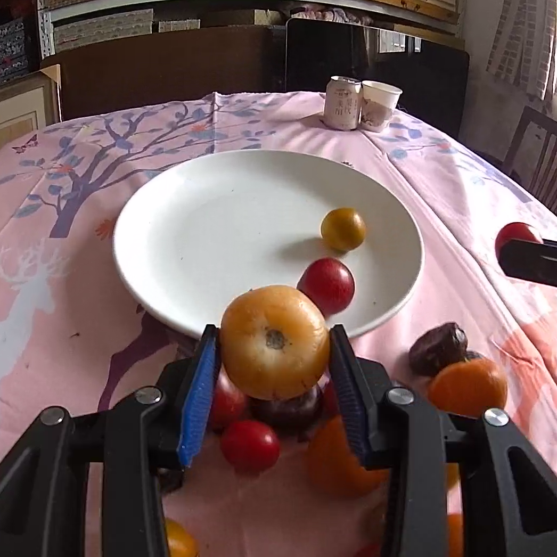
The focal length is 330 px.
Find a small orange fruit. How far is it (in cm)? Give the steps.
Pixel: (343, 229)
Endpoints: (322, 240), (363, 219)
Span in the image = √((363 - 322)² + (240 - 219)²) = 46 px
Physical span ≈ 3.9 cm
Distance = focal length · physical span / span in the image = 330 · 3.9 / 46 = 28.0 cm
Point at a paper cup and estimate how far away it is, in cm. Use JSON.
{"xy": [381, 104], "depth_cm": 51.3}
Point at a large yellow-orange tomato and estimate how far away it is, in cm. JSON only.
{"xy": [274, 341], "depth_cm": 11.0}
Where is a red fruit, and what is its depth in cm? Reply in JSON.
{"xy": [326, 285], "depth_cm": 20.7}
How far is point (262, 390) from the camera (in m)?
0.108
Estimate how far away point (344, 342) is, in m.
0.106
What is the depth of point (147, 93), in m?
1.058
